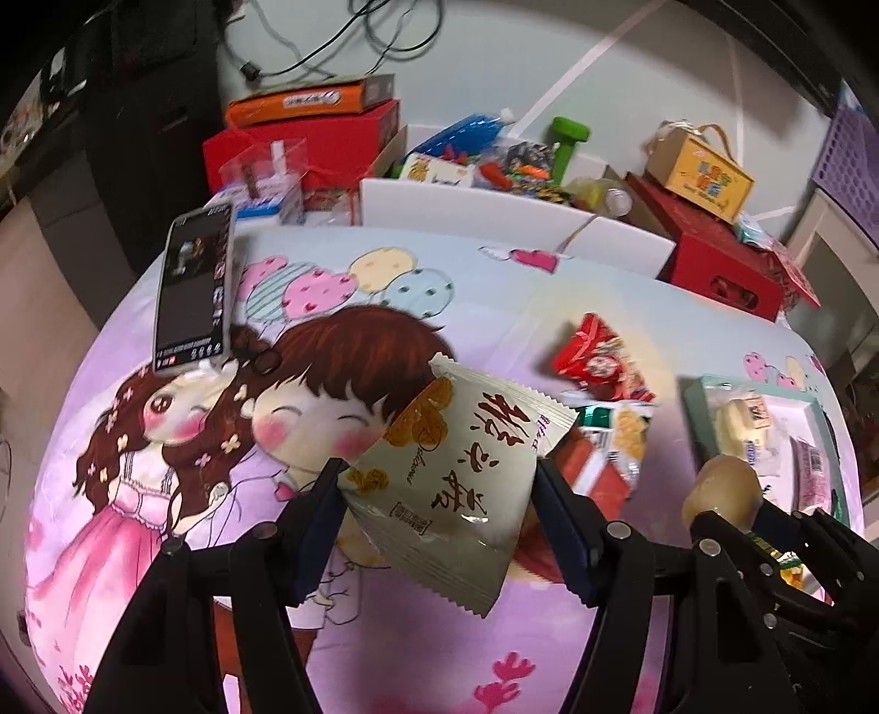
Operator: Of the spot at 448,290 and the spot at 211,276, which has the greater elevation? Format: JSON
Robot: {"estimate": "spot at 211,276"}
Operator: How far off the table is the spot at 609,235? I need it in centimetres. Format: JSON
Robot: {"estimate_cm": 2.0}
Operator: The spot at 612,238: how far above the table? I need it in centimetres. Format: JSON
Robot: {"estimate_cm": 1.7}
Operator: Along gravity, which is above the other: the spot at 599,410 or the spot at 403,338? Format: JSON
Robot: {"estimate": "spot at 599,410"}
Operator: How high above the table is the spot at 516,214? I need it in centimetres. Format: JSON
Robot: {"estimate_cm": 1.7}
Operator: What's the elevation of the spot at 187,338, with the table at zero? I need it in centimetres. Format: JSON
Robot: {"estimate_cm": 1.6}
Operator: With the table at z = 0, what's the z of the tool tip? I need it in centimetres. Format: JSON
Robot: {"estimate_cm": 6.5}
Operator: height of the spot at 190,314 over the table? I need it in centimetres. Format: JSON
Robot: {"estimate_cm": 2.3}
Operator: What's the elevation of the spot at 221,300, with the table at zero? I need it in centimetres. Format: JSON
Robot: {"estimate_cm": 2.5}
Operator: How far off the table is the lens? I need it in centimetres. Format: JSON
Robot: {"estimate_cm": 19.2}
